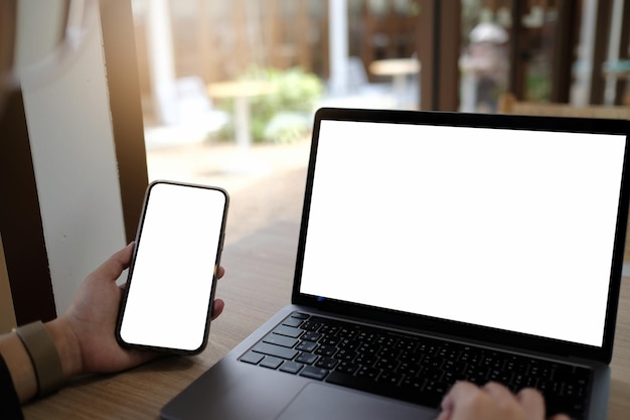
Tell me how wide the smartphone @ (174,268) is. Tell me briefly.
The physical width of the smartphone @ (174,268) comes out to 2.9 inches.
The smartphone @ (174,268) length? Tell me briefly.
Taking its longest dimension, the smartphone @ (174,268) measures about 5.6 inches.
